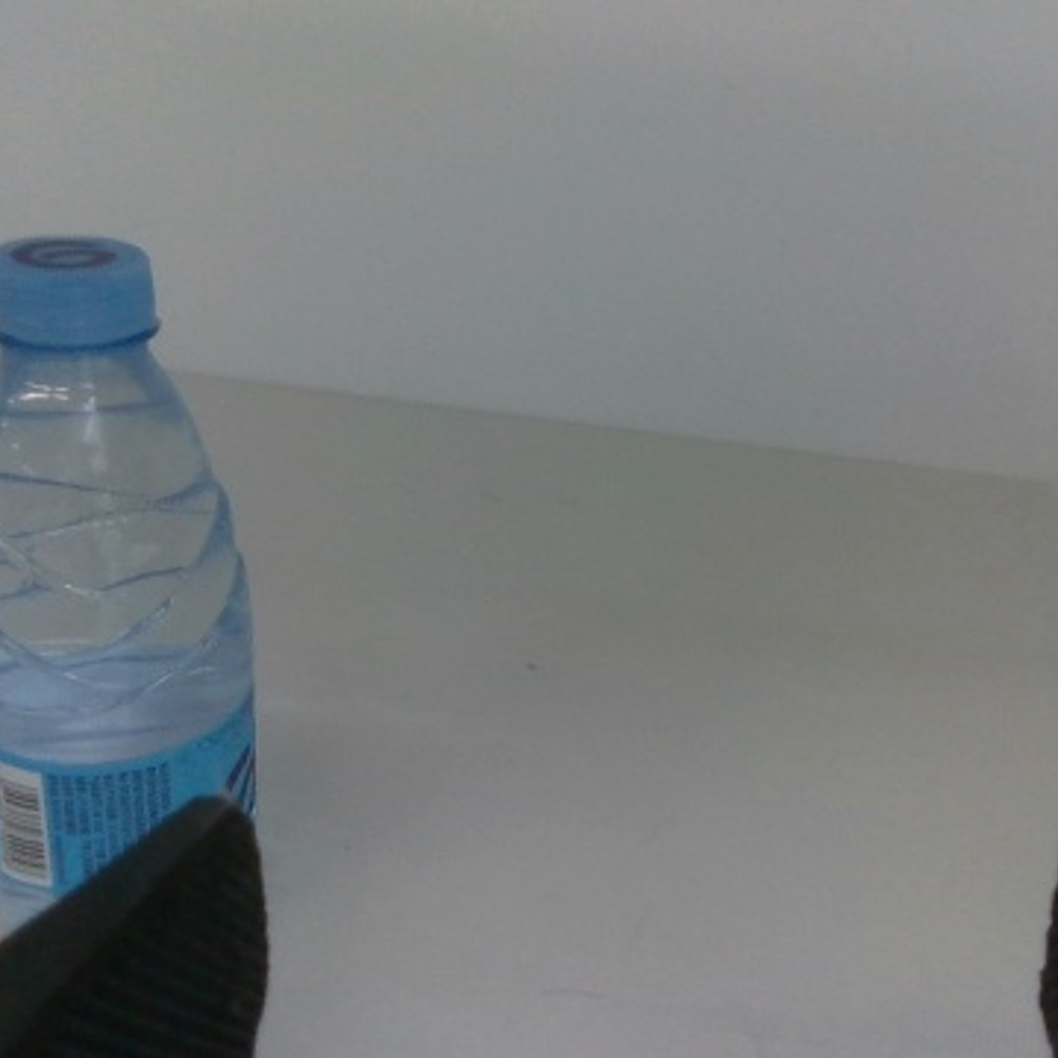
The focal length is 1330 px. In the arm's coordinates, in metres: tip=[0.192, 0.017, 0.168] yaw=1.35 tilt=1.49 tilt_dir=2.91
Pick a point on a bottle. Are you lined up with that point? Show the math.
Bottle: at (98, 598)
Spot straight below the gripper: below the image
Error right in the image ≈ -0.104 m
Error up in the image ≈ 0.151 m
Image right, in the arm's axes = (cos(yaw), sin(yaw)) = (cos(1.35), sin(1.35)) = (0.219, 0.976)
Image up, in the arm's axes = (-sin(yaw), cos(yaw)) = (-0.976, 0.219)
Move = error right × image right + error up × image up = -0.104 × (0.219, 0.976) + 0.151 × (-0.976, 0.219) = (-0.170, -0.068) m
Target = tip + move = (0.192, 0.017) + (-0.170, -0.068) = (0.022, -0.051) m
Distance to move = √((-0.170)² + (-0.068)²) = 0.183 m
Lined up (within 0.02 m)? 0.183 ≥ 0.02, so no
